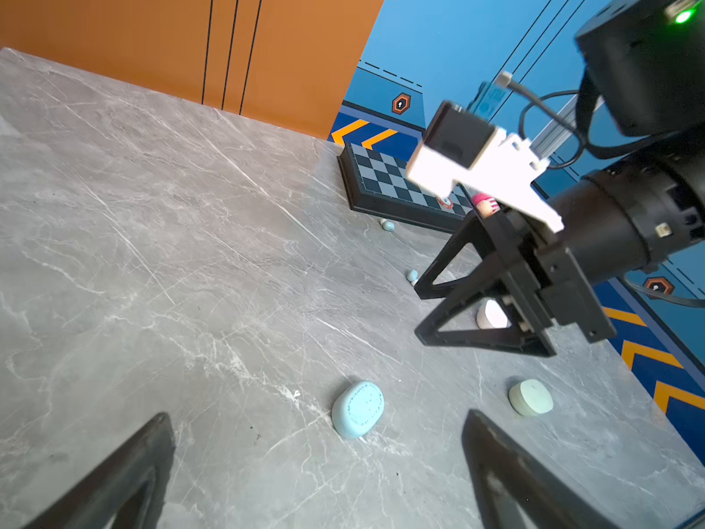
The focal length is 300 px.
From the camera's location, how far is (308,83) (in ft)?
1.921

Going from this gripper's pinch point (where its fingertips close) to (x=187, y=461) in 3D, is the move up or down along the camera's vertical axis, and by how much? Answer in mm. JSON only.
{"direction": "down", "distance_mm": 103}

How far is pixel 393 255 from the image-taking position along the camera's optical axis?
1.714 feet

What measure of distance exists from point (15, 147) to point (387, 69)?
617 mm

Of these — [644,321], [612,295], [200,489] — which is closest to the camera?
[200,489]

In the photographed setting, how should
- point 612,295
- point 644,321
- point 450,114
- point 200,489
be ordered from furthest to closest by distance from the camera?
point 612,295 → point 644,321 → point 200,489 → point 450,114

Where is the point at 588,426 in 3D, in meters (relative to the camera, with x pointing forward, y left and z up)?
(0.494, -0.350, -0.227)

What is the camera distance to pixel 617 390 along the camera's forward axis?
592mm

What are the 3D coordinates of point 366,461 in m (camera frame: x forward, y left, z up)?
(0.304, -0.012, -0.185)

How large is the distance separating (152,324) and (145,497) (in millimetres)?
251

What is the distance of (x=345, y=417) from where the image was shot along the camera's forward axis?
0.965 feet

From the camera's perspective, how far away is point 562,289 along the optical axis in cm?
17.2

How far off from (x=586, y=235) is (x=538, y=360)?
0.427 meters

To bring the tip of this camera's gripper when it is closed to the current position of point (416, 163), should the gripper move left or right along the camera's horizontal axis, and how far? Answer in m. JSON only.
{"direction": "right", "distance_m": 0.049}

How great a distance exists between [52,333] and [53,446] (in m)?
0.088

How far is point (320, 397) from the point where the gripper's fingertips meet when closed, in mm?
241

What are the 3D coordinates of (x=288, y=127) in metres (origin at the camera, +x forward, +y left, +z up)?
(0.640, 0.145, 0.284)

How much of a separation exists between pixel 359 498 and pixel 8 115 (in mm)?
587

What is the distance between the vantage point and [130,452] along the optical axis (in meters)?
0.066

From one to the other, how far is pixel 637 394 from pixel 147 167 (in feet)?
2.984

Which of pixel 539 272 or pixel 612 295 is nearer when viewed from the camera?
pixel 539 272

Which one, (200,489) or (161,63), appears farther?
(161,63)

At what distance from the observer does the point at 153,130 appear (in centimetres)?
43.0

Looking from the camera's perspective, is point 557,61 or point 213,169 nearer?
point 213,169

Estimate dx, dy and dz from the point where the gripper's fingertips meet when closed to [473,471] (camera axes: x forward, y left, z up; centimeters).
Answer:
(0.4, -4.9, -1.1)

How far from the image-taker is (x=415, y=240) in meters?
0.583

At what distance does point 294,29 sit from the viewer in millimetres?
509
